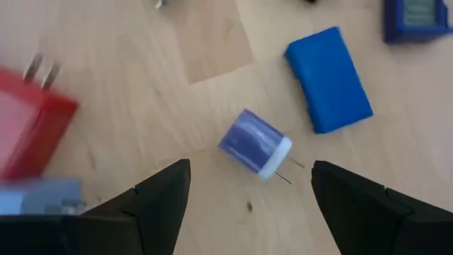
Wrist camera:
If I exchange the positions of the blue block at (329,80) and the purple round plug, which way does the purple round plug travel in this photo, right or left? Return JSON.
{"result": "right"}
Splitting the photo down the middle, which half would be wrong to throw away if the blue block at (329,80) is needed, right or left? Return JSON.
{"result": "right"}
